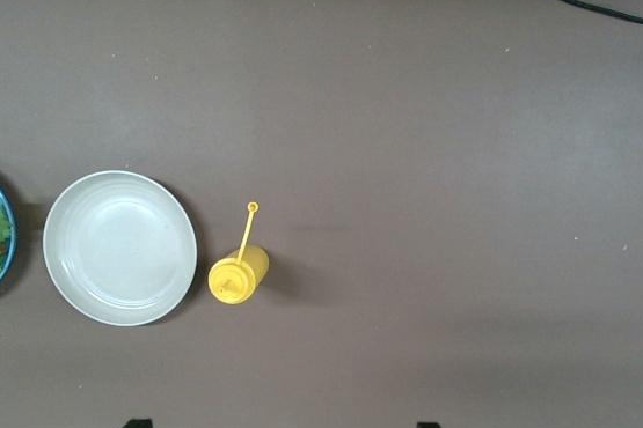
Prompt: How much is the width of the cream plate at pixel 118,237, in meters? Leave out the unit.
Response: 0.195

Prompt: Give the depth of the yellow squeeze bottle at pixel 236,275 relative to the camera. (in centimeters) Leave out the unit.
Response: 43.0

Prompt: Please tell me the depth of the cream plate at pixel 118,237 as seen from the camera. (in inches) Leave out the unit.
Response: 22.9

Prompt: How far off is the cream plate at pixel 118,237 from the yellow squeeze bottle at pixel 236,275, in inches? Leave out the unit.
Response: 9.5

